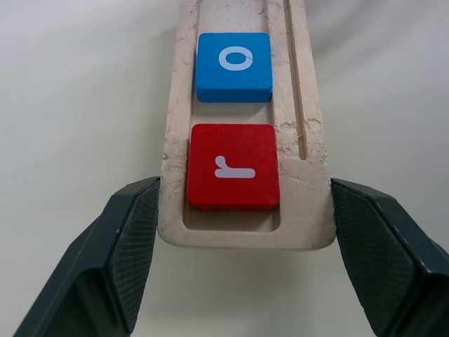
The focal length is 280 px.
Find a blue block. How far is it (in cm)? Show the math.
Location: (234, 73)
Edge pixels: (196, 67), (271, 67)
Size in the image = 271 − 196 = 75 px
True size ≈ 3.0 cm
Distance from the camera = focal length × true size ÷ size in the image = 280 × 3.0 ÷ 75 = 11.2 cm
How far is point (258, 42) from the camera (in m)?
0.116
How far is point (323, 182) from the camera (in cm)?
9.6
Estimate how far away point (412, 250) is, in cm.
6.1
